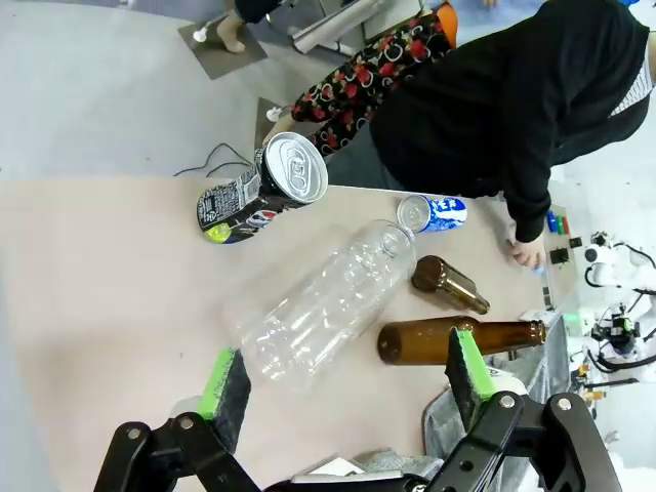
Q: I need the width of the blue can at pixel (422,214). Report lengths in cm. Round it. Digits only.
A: 5
